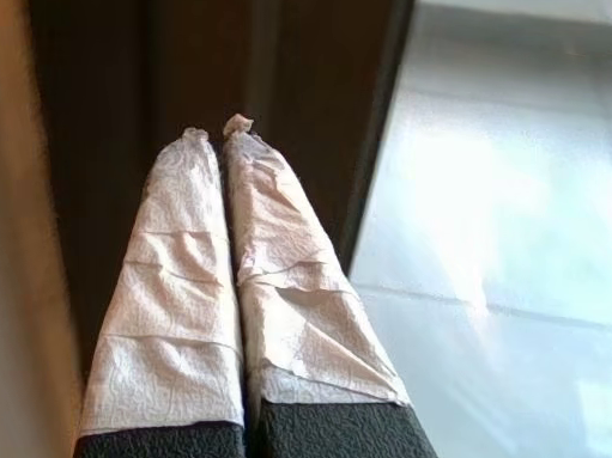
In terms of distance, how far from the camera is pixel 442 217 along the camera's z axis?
1.67 metres

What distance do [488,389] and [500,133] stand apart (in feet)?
2.40

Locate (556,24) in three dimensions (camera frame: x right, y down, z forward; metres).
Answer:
(0.644, -0.544, 2.201)

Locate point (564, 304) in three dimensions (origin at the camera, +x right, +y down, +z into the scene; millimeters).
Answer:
(463, 137, 1562)

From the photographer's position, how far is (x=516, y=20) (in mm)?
2181

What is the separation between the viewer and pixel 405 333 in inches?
55.64

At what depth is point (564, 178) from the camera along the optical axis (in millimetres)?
1824

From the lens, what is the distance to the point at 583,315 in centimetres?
155.1

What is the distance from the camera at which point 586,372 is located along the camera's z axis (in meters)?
1.45

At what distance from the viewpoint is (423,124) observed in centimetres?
189.5

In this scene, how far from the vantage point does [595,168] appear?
185.5 cm

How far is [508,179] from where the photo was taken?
1794mm

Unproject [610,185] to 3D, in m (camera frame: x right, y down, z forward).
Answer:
(0.635, -0.095, 1.822)
